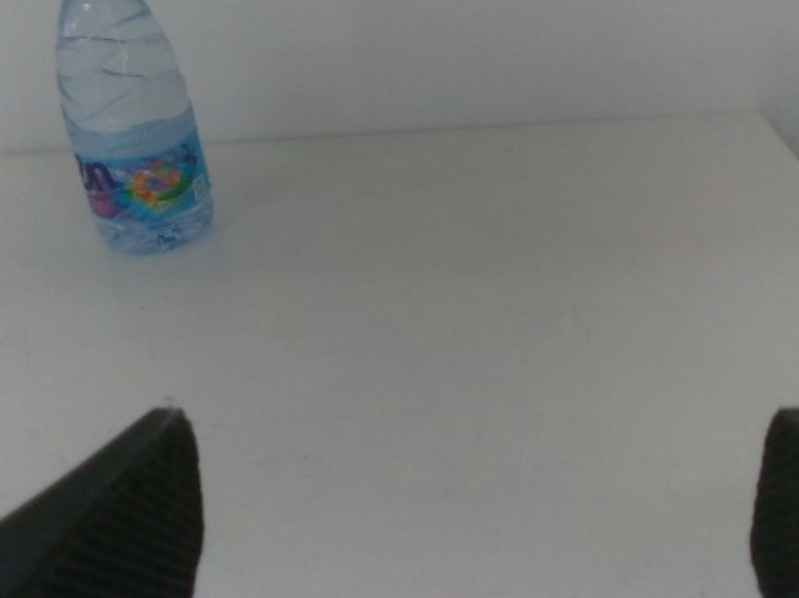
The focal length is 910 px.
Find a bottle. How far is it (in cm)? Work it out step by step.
Pixel: (126, 104)
Edge pixels: (63, 109), (182, 75)
Size in pixels = sqrt((182 - 63)**2 + (109 - 75)**2) = 124 px
Real size ~ 6.4 cm
Distance from the camera = focal length * real size / size in pixels = 910 * 6.4 / 124 = 47.0 cm
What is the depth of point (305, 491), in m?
0.352
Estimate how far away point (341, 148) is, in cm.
63.0
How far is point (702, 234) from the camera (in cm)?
50.2
